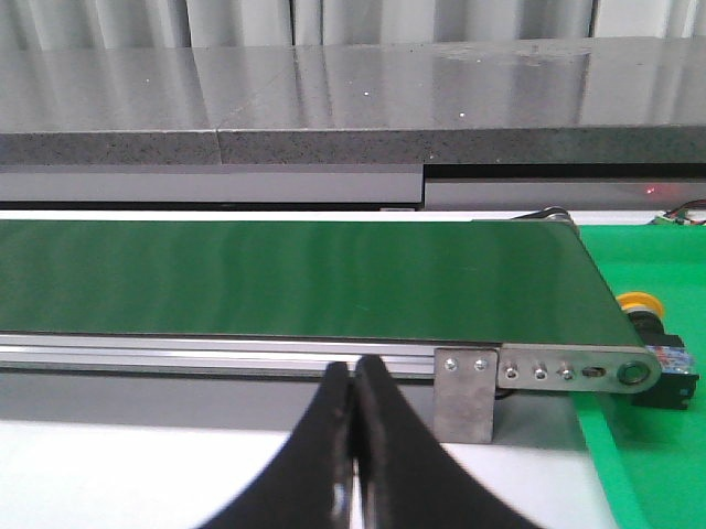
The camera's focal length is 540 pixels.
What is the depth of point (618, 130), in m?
0.526
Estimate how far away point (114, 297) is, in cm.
34.8
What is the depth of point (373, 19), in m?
0.994
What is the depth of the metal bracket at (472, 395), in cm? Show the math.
Actual size ≈ 3.3 cm
Edge pixels: (433, 394), (494, 396)
Apparent size = sqrt((494 - 433)^2 + (396 - 394)^2) = 61 px
Distance = focal length * actual size / apparent size = 540 * 3.3 / 61 = 29.2 cm
